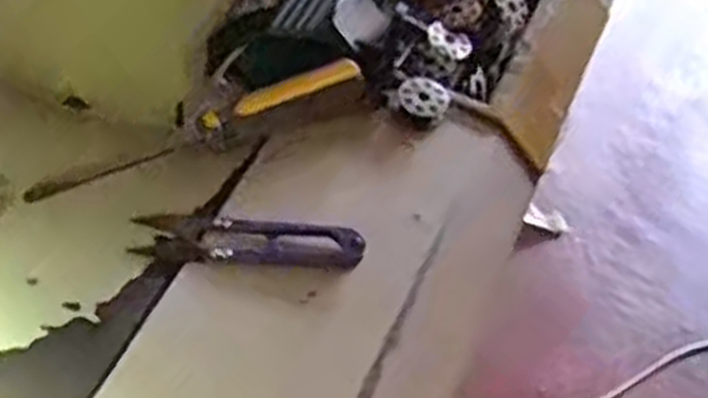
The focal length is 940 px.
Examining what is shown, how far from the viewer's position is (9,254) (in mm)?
392

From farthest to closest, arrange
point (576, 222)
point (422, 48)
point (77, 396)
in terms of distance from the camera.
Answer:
1. point (576, 222)
2. point (422, 48)
3. point (77, 396)

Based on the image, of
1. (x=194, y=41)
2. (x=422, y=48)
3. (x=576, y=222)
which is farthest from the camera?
(x=576, y=222)

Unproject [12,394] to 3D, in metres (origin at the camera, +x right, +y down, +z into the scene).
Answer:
(-0.135, 0.077, 0.357)

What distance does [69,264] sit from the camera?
394 mm

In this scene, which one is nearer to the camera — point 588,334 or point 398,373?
point 398,373

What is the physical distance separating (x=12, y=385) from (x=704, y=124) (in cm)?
160.9

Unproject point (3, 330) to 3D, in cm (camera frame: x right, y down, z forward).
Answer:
(-14.3, 5.4, 36.9)

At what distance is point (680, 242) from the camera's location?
153.7 cm

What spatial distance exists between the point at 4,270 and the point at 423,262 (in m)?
0.18

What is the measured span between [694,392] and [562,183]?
0.37 meters

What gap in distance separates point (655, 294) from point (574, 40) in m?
0.99

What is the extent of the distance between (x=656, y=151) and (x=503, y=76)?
1208mm

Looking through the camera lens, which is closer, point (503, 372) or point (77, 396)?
point (77, 396)

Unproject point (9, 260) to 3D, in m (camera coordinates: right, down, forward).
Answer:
(-0.148, 0.026, 0.391)

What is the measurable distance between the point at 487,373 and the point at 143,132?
3.236 feet

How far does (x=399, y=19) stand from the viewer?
0.51m

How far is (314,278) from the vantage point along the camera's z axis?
0.41 m

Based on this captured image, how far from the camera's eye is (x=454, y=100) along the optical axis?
1.601 ft

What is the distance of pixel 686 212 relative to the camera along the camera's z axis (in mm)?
1580

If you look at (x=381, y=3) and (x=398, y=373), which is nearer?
(x=398, y=373)

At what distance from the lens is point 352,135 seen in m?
0.47

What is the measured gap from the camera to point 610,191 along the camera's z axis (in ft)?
5.09
